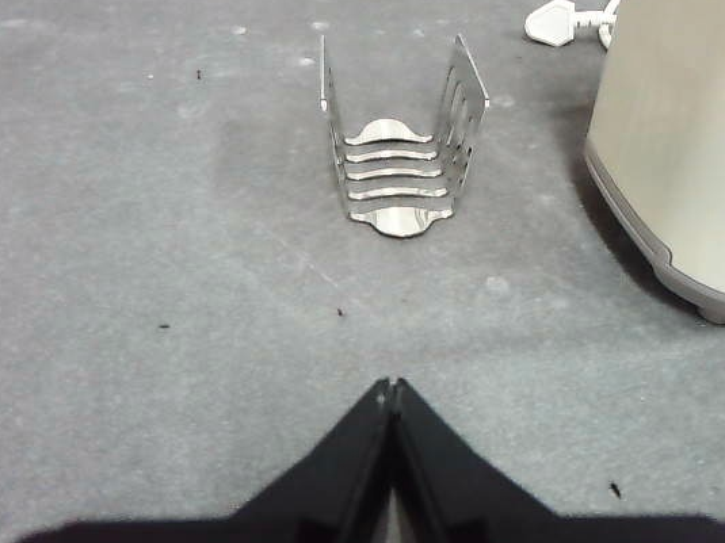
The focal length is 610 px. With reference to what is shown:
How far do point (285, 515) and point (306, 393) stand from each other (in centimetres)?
15.4

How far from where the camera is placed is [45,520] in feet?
0.65

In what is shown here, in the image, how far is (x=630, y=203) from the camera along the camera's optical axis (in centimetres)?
26.3

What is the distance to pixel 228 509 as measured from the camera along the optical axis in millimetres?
200

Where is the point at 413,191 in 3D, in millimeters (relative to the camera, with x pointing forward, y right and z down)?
(328, 28, -43)

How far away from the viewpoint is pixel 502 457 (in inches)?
8.25

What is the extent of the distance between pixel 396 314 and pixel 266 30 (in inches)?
13.36

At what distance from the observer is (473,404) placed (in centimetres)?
22.6

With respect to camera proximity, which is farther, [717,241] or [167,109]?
[167,109]

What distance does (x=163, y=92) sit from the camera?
1.390 ft

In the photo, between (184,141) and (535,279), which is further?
(184,141)

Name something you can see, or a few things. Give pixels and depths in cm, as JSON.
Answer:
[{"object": "rack", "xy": [400, 140], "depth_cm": 37.1}, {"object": "toaster", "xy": [713, 125], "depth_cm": 20.7}, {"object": "white plug", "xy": [558, 15], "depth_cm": 46.9}]

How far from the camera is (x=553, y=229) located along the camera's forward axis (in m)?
0.30

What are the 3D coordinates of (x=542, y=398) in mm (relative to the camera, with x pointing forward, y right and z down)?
(227, 67, 48)

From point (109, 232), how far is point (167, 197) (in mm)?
37

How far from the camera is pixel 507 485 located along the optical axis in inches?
3.36

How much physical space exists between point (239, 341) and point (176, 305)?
3.7cm

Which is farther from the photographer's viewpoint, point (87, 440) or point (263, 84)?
point (263, 84)
